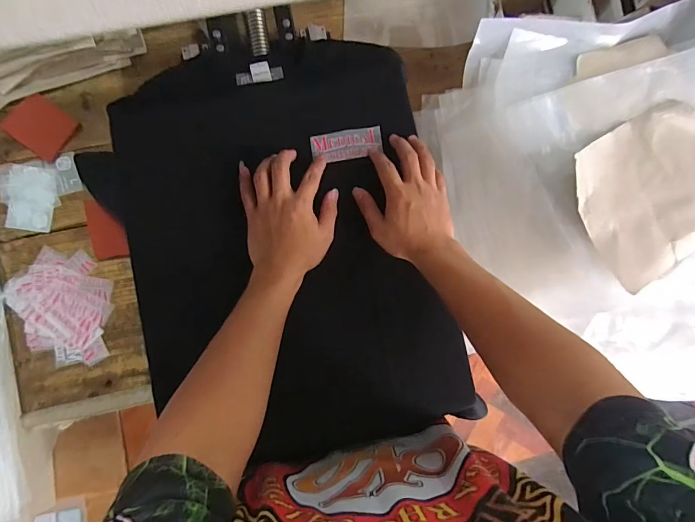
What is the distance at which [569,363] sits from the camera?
1.055ft

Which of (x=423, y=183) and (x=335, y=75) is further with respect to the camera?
(x=335, y=75)

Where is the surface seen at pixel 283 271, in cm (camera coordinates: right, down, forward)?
(-7.1, 1.2, 42.0)

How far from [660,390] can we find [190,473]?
1474mm

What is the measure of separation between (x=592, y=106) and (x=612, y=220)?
173 mm

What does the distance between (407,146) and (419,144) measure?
2.3 cm

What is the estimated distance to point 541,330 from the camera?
344 millimetres

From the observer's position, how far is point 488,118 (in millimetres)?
574

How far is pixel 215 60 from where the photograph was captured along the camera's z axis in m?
0.546

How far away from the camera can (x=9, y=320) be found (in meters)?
0.588

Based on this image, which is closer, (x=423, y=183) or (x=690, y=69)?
(x=423, y=183)

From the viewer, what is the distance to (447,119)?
23.23 inches

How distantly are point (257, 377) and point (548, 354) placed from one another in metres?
0.268

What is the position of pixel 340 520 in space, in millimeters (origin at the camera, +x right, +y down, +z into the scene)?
(-6, 204, 298)

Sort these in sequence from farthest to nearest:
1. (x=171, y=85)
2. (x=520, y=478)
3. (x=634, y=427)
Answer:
1. (x=171, y=85)
2. (x=520, y=478)
3. (x=634, y=427)

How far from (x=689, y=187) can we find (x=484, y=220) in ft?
0.981

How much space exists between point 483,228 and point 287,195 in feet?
1.058

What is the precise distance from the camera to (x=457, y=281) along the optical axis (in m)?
0.404

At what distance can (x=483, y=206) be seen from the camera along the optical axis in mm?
590

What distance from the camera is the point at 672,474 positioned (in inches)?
9.12

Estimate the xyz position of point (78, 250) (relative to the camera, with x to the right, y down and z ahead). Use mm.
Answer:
(-425, -16, 597)

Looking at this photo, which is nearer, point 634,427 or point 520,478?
point 634,427

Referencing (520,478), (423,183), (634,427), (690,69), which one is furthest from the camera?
(690,69)
